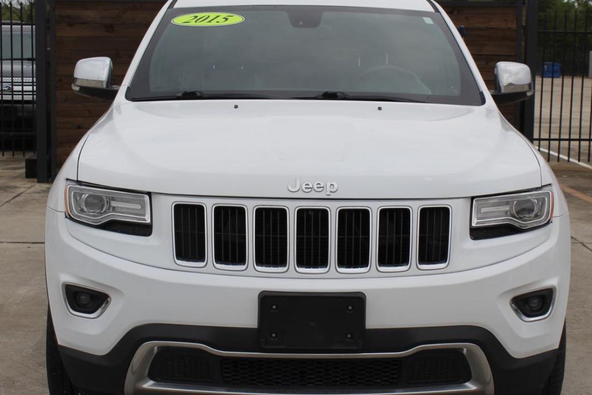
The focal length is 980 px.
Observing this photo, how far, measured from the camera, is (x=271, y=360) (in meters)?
3.24

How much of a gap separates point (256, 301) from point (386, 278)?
0.43 m

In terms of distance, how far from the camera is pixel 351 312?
10.3 feet

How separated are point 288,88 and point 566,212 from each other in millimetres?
1387

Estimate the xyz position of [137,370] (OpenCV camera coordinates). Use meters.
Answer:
(-0.53, 0.58, 3.28)

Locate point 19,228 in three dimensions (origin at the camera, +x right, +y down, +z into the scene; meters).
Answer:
(-2.27, 0.25, 8.05)

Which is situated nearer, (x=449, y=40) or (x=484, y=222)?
(x=484, y=222)

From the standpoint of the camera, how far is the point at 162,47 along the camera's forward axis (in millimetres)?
4675

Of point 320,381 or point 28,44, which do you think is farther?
point 28,44

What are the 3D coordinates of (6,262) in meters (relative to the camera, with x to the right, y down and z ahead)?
(-2.00, 0.45, 6.77)

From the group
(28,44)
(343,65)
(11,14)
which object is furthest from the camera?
(28,44)

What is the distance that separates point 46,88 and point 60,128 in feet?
1.50

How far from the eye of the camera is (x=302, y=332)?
315 cm

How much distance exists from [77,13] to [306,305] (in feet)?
26.8

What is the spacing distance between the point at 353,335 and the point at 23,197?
23.8ft

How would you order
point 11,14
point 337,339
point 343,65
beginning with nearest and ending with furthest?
1. point 337,339
2. point 343,65
3. point 11,14

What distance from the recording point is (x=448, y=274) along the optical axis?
321cm

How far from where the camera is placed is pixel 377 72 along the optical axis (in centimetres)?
452

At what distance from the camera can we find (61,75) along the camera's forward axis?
1064 centimetres

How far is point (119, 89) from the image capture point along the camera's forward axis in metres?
4.61

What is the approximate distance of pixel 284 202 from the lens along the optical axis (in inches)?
126

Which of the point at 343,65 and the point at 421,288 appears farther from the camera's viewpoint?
the point at 343,65

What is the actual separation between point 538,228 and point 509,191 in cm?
18
